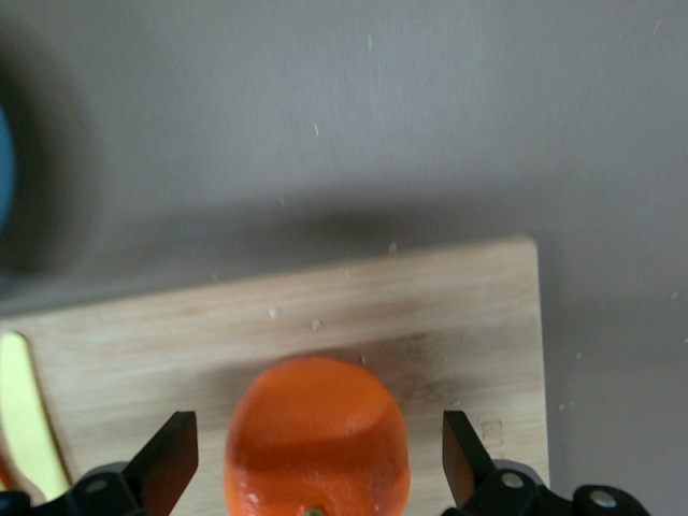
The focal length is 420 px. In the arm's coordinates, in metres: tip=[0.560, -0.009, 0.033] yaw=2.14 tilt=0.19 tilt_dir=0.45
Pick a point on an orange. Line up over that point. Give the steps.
Orange: at (316, 441)
Going straight down, the gripper lands at: (321, 420)
Error right in the picture ≈ 0.000 m
Error up in the picture ≈ 0.008 m (as if seen from straight overhead; perspective puts the point's pixel below the landing spot)
Picture right, in the arm's axes = (cos(yaw), sin(yaw)) = (cos(2.14), sin(2.14)) = (-0.539, 0.842)
Picture up, in the arm's axes = (-sin(yaw), cos(yaw)) = (-0.842, -0.539)
Move = error right × picture right + error up × picture up = 0.000 × (-0.539, 0.842) + 0.008 × (-0.842, -0.539) = (-0.007, -0.004) m
Target = tip + move = (0.560, -0.009) + (-0.007, -0.004) = (0.553, -0.013) m
Length of the move = √((-0.007)² + (-0.004)²) = 0.008 m
Lined up before the move (within 0.02 m)? 0.008 < 0.02, so yes
